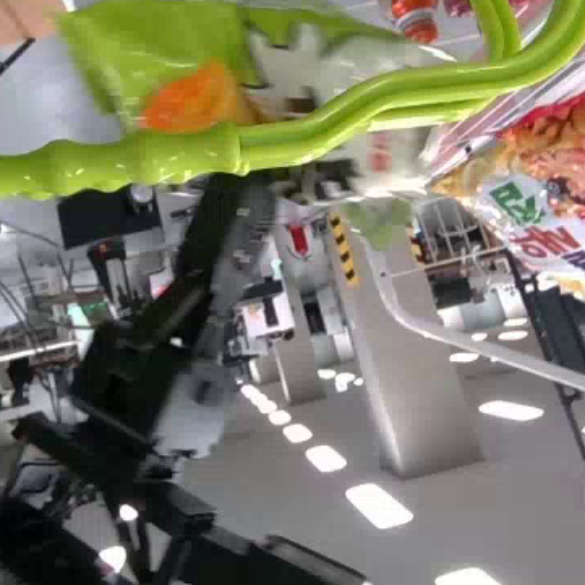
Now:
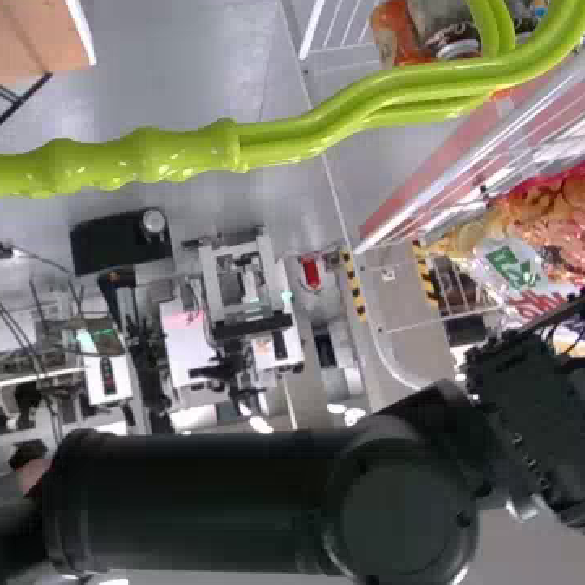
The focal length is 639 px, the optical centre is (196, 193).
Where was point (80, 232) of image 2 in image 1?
[67, 205]
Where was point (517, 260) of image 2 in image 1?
[522, 195]
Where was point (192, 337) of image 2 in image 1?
hidden
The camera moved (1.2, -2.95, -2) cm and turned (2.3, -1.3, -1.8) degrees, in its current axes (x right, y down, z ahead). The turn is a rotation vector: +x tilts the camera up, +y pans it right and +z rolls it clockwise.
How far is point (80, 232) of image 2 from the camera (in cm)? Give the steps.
In image 1: (67, 205)
Lens distortion: small
Corrected for the turn = (67, 205) rotated by (-2.3, 1.3, 1.8) degrees = (81, 227)
Disparity in y = 227 − 232 = -5 px, too small to triangulate
Estimated depth ≈ 336.6 cm
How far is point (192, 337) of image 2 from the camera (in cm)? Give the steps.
In image 1: hidden, so can't triangulate
Estimated depth ≈ 493.5 cm
